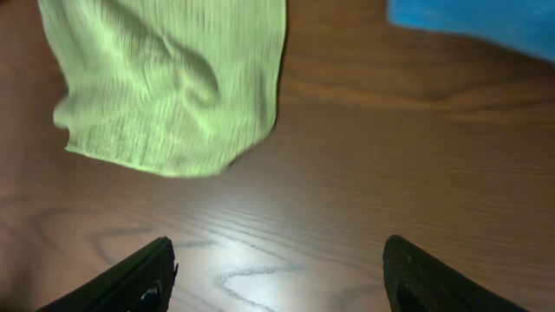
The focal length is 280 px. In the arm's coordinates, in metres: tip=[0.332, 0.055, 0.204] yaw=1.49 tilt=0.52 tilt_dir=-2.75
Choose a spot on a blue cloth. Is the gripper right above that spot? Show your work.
Blue cloth: pixel (513, 22)
Where the gripper would land: (326, 192)
Error right in the image ≈ 0.153 m
Error up in the image ≈ 0.146 m
Image right, in the arm's axes = (cos(yaw), sin(yaw)) = (cos(1.49), sin(1.49)) = (0.081, 0.997)
Image up, in the arm's axes = (-sin(yaw), cos(yaw)) = (-0.997, 0.081)
Move = error right * image right + error up * image up = 0.153 * (0.081, 0.997) + 0.146 * (-0.997, 0.081) = (-0.133, 0.164) m
Target = tip + move = (0.332, 0.055) + (-0.133, 0.164) = (0.199, 0.219) m
Length of the move = sqrt((-0.133)^2 + 0.164^2) = 0.211 m
Lined up (within 0.02 m)? 0.211 >= 0.02, so no
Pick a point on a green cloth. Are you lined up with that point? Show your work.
Green cloth: pixel (168, 61)
Where the gripper would land: (326, 192)
Error right in the image ≈ -0.197 m
Error up in the image ≈ 0.161 m
Image right, in the arm's axes = (cos(yaw), sin(yaw)) = (cos(1.49), sin(1.49)) = (0.081, 0.997)
Image up, in the arm's axes = (-sin(yaw), cos(yaw)) = (-0.997, 0.081)
Move = error right * image right + error up * image up = -0.197 * (0.081, 0.997) + 0.161 * (-0.997, 0.081) = (-0.176, -0.183) m
Target = tip + move = (0.332, 0.055) + (-0.176, -0.183) = (0.156, -0.128) m
Length of the move = sqrt((-0.176)^2 + (-0.183)^2) = 0.254 m
Lined up (within 0.02 m)? 0.254 >= 0.02, so no
